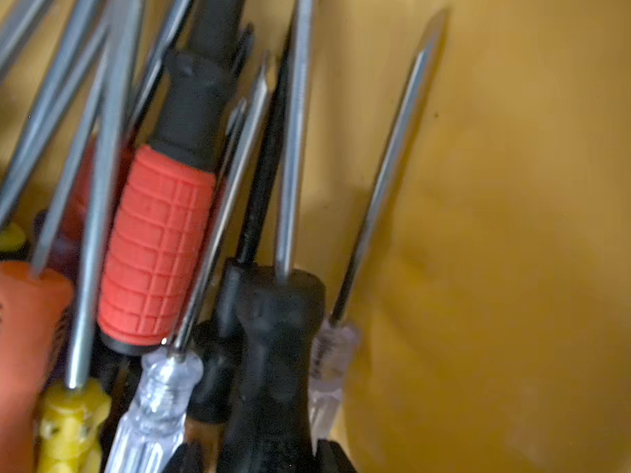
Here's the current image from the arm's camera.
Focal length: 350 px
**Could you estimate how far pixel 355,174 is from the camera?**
About 0.094 m

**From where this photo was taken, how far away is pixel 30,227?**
About 0.074 m

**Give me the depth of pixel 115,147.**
About 0.068 m

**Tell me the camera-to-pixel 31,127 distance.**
About 0.067 m

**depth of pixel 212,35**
About 0.071 m

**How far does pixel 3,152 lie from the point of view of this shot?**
About 0.071 m

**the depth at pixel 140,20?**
About 0.068 m

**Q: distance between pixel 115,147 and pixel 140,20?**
About 0.024 m

